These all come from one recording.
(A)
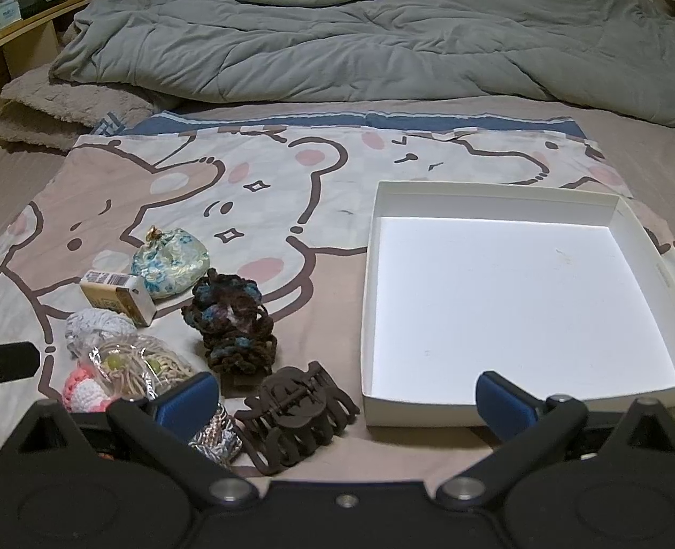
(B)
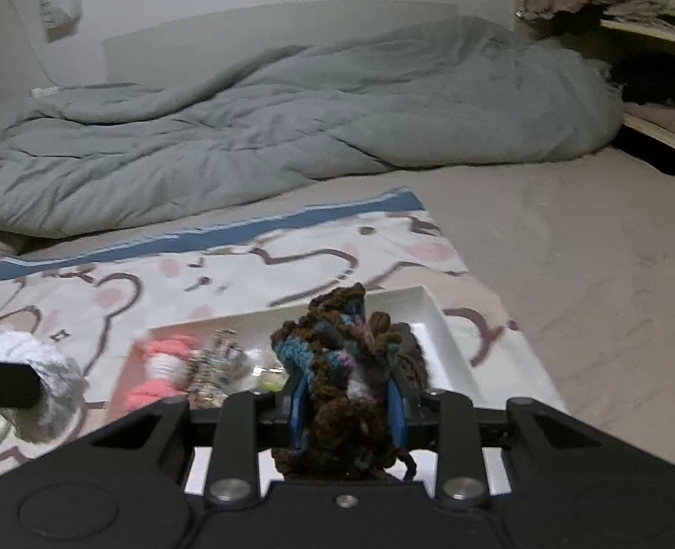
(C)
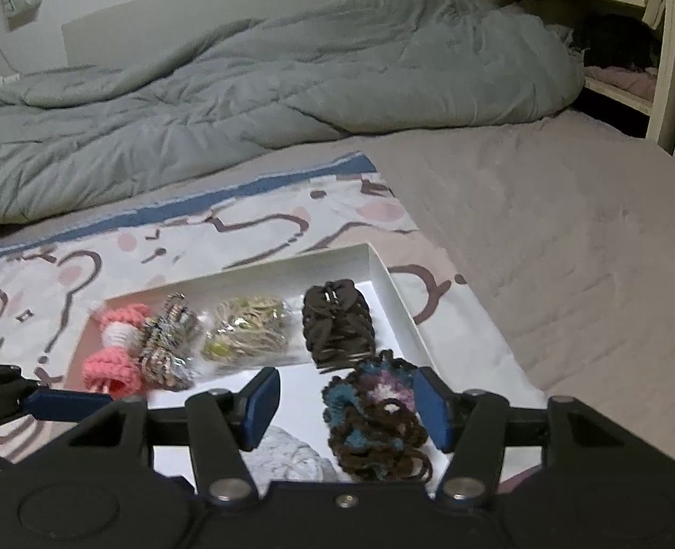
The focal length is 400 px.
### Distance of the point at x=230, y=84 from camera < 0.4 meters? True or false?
false

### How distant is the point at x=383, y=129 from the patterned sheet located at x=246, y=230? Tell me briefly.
Looks like 0.426 meters.

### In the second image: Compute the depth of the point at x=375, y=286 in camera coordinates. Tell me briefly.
Maybe 0.475 meters.

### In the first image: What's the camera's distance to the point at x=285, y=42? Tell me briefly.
Somewhere near 0.756 meters.

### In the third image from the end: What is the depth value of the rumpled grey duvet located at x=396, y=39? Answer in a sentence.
I'd say 0.753 meters.

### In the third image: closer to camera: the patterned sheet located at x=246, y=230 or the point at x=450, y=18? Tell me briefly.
the patterned sheet located at x=246, y=230

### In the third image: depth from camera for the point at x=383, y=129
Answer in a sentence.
It's roughly 0.802 meters from the lens.

